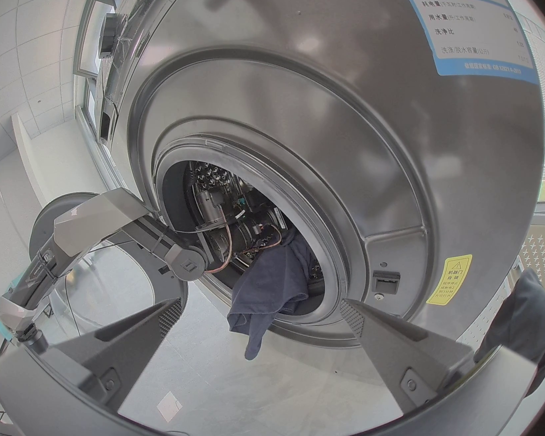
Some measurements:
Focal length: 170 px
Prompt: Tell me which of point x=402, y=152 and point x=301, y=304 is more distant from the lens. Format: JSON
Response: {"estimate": "point x=301, y=304"}

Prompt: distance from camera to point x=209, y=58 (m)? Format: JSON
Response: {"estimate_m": 0.082}

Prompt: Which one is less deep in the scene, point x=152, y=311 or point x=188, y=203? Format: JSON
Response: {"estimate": "point x=152, y=311"}

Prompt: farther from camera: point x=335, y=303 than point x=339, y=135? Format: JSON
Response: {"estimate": true}

